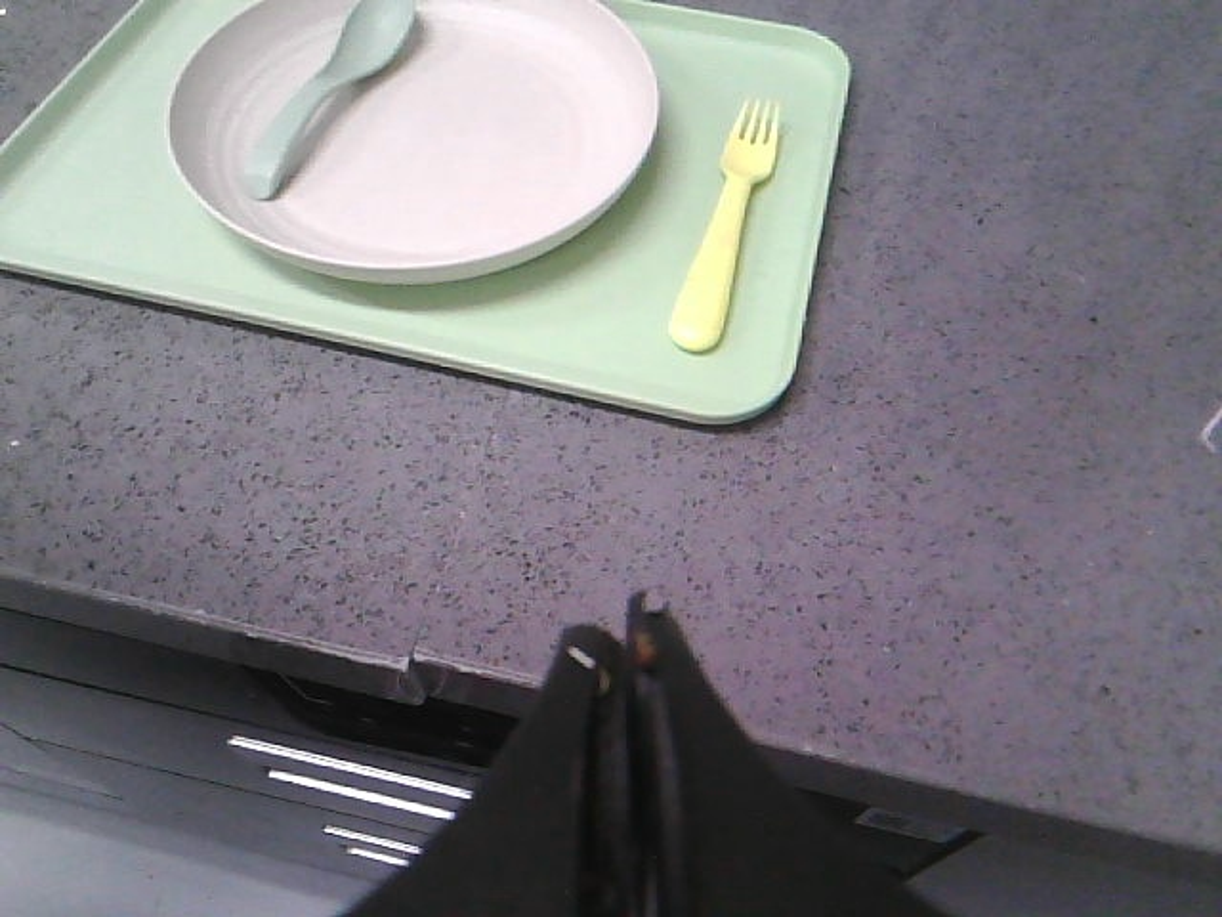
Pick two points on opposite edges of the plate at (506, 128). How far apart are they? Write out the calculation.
Actual size: about 21.3 cm
Opposite edges: (170, 141), (650, 141)
Size in pixels = 650 - 170 = 480 px
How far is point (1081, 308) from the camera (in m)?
0.415
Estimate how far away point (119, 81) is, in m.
0.483
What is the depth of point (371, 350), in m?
0.393
